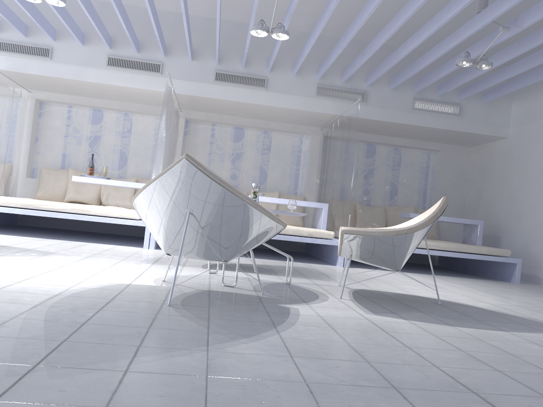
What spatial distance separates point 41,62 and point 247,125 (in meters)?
2.96

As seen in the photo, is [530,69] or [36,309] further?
[530,69]

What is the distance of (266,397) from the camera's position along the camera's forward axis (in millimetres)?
1249

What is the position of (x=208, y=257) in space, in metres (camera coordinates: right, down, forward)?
(-0.35, 0.30, 2.58)

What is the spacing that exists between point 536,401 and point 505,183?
6.01 metres

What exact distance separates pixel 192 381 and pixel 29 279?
5.61 ft

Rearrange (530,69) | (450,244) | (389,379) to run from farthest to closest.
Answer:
(530,69), (450,244), (389,379)

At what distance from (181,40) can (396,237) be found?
14.9ft

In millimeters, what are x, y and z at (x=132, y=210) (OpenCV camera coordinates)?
(-1587, 82, 5383)

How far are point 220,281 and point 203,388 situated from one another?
205 cm

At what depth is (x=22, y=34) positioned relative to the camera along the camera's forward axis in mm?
5906

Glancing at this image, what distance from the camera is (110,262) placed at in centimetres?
372

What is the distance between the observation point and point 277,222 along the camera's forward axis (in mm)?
2594

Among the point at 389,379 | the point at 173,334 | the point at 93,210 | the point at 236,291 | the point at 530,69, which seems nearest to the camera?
the point at 389,379

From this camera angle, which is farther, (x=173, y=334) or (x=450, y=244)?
(x=450, y=244)

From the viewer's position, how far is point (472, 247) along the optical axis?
5.65 m

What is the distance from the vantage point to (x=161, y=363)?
1433mm

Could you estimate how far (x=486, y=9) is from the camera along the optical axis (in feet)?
14.1

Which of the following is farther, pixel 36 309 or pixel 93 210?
pixel 93 210

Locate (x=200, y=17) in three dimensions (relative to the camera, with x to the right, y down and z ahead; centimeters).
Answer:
(-95, -249, 630)

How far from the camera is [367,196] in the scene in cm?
778

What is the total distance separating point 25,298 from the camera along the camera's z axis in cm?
212

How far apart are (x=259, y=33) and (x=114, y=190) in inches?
139
